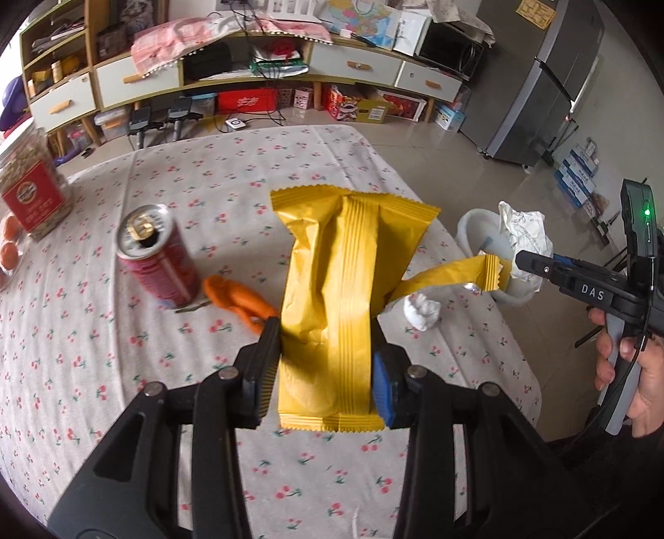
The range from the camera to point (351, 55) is 34.0 inches.
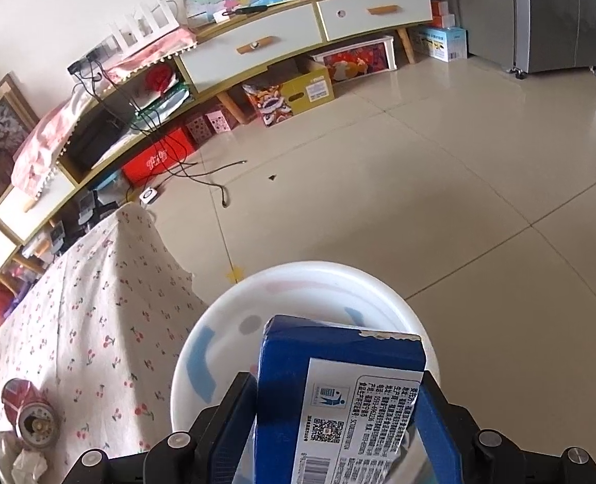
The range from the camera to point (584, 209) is 19.8 inches.
